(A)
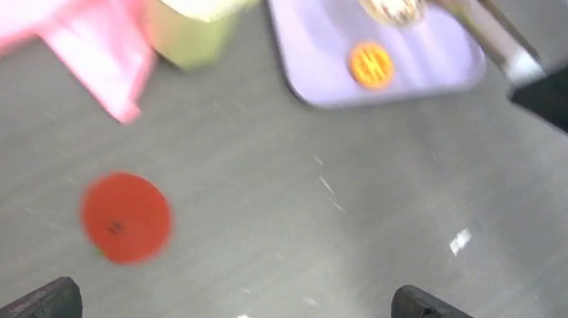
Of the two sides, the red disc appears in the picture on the left.
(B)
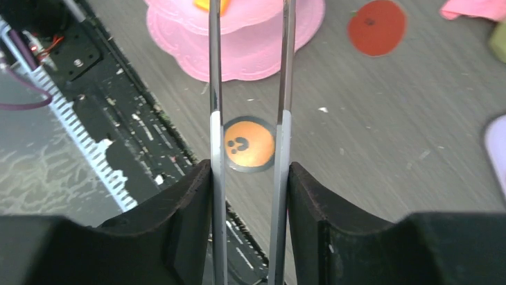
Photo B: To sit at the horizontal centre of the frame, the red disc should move left.
